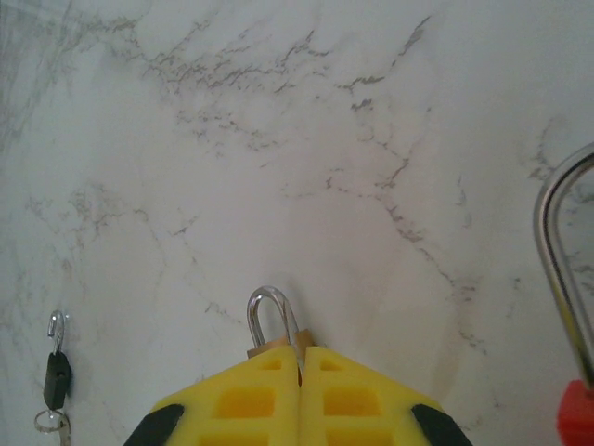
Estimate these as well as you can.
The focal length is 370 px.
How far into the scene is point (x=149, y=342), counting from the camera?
Approx. 19.0 cm

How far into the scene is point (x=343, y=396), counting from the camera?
Approx. 7.2 cm

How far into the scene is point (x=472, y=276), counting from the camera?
Approx. 8.5 cm

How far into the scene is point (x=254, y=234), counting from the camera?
Approx. 13.7 cm

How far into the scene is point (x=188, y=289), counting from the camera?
Approx. 16.6 cm

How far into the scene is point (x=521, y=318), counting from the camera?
Approx. 7.9 cm

